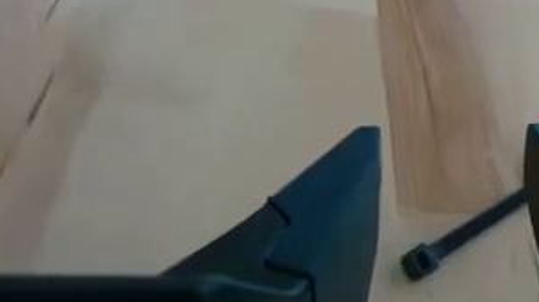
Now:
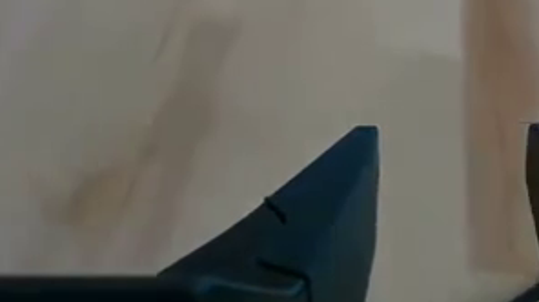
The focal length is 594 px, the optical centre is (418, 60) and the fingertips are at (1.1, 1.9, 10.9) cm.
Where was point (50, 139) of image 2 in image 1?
out of view
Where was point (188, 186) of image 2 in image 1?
[78, 143]
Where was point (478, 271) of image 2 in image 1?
[410, 210]
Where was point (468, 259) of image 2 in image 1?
[397, 200]
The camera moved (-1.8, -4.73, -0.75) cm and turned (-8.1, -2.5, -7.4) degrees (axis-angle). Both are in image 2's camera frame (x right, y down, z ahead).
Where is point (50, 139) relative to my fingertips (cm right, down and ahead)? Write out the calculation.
Same point in image 1: out of view, so can't triangulate
Depth by eye ~ 15.9 cm
Right of the camera ~ -10.0 cm
Down from the camera ~ 2.1 cm
From the fingertips = (right, down, depth) - fingertips = (-10.0, 2.1, 15.9) - (1.1, 1.9, 10.9) = (-11.1, 0.2, 5.0) cm
Would closing now pinch that exact spot? no
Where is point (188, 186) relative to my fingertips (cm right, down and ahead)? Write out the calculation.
Same point in image 1: (78, 143)
Lens distortion: small
Corrected for the turn = (78, 143) rotated by (8.1, 2.5, 7.4) degrees = (111, 16)
Parallax in y = 16 - 186 = -170 px
Pixels from centre = 16 - 60 = -44 px
Depth = (focal length * move down - pixels from centre * move ahead) / parallax = (594 * (-4.73) - (-44) * (-0.75)) / (-170) = (-2809.62 - 33) / (-170) = -2842.62 / (-170) = 16.7 cm
Right of the camera = (x - centre x) * depth / focal length = (188 - 418) * 16.7 / 594 = -6.5 cm
Down from the camera = (y - centre y) * depth / focal length = (186 - 60) * 16.7 / 594 = 3.5 cm
From the fingertips = (right, down, depth) - fingertips = (-6.5, 3.5, 16.7) - (1.1, 1.9, 10.9) = (-7.6, 1.6, 5.8) cm
Would closing now pinch that exact spot? no
